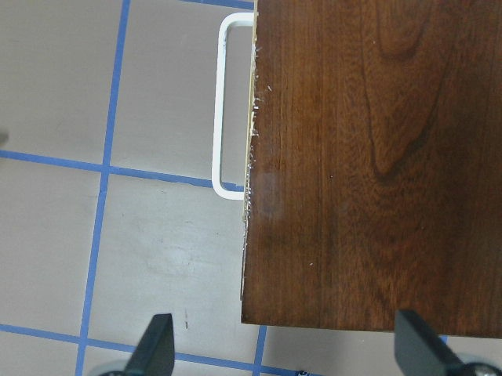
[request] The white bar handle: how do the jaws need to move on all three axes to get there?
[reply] left: 1.1 in, up: 7.6 in, forward: 7.4 in
